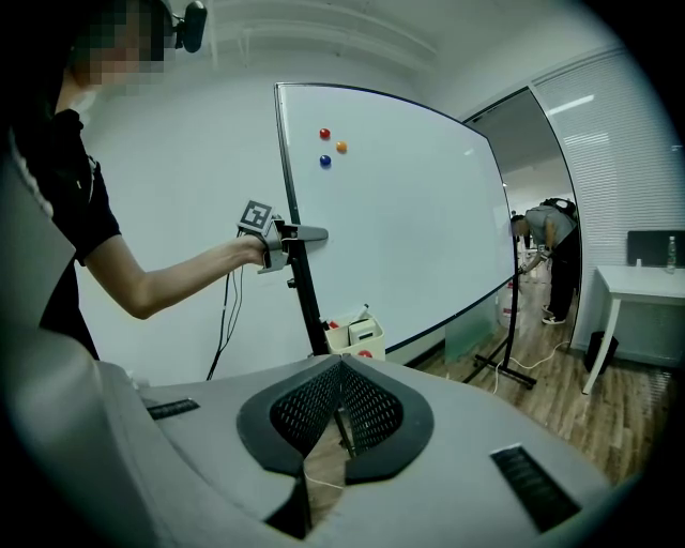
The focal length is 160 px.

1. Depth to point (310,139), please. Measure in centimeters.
33
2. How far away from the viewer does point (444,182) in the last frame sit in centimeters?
46
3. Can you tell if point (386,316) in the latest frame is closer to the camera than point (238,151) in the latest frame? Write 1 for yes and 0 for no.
1
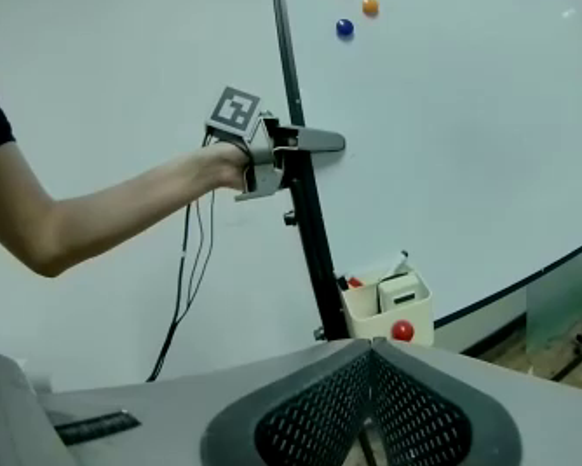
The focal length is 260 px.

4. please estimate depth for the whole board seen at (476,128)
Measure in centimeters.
35
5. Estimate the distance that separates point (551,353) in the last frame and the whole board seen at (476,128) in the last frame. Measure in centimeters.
157
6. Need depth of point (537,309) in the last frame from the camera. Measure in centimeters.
101
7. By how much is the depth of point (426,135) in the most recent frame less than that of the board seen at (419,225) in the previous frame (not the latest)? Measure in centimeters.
8
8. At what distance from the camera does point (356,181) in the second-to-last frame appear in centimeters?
37
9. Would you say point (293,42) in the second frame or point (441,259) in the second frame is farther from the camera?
point (441,259) in the second frame
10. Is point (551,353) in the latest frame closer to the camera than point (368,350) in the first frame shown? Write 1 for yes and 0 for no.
0
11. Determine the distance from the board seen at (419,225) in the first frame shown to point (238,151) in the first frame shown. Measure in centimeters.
102
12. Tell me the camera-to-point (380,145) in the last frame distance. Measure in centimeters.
36
